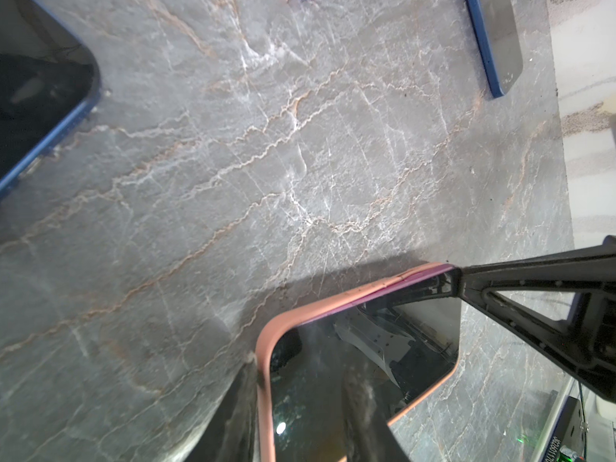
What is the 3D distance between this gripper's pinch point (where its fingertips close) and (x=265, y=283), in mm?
38

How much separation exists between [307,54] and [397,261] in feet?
0.397

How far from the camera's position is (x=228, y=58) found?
10.5cm

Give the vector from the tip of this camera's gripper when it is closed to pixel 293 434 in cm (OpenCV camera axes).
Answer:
(-0.2, 3.0, 1.4)

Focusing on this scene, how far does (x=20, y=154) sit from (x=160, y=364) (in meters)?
0.072

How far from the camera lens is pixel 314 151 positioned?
130 millimetres

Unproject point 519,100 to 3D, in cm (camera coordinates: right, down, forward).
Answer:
(22.9, -13.3, 28.6)

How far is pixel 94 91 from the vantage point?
0.075m

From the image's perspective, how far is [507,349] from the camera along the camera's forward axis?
258 mm

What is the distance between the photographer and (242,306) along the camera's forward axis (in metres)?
0.108

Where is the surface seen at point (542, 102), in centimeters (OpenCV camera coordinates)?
(29.2, -15.0, 32.9)

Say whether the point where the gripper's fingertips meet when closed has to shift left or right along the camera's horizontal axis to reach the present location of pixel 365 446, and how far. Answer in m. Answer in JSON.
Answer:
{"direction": "right", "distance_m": 0.017}

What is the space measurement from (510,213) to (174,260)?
0.308 metres

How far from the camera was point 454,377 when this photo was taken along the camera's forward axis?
0.665 ft

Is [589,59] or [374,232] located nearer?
[374,232]

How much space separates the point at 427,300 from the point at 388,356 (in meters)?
0.042

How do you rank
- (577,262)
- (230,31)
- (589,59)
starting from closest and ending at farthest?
(230,31), (577,262), (589,59)

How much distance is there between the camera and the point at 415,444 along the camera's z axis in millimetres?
174

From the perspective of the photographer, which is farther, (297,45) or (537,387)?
(537,387)

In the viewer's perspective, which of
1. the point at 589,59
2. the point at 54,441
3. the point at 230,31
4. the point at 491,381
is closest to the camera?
the point at 54,441

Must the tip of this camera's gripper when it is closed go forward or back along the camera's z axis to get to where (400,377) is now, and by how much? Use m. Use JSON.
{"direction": "forward", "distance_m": 0.052}

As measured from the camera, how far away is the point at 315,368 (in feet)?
0.379

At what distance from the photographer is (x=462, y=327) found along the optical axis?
210 mm

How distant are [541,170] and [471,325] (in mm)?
230

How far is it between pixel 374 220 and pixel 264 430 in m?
0.111

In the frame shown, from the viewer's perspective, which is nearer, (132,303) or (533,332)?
(132,303)

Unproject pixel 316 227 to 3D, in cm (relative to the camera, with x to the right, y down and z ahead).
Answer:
(0.4, -0.2, 13.1)
